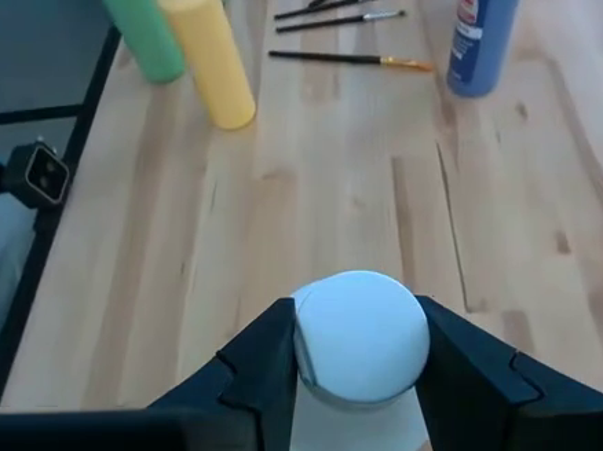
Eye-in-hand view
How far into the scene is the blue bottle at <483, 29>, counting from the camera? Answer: 372 mm.
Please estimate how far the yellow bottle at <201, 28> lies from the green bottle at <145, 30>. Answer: 131 mm.
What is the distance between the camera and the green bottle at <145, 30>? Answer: 449 mm.
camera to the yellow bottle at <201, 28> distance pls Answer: 357 mm.
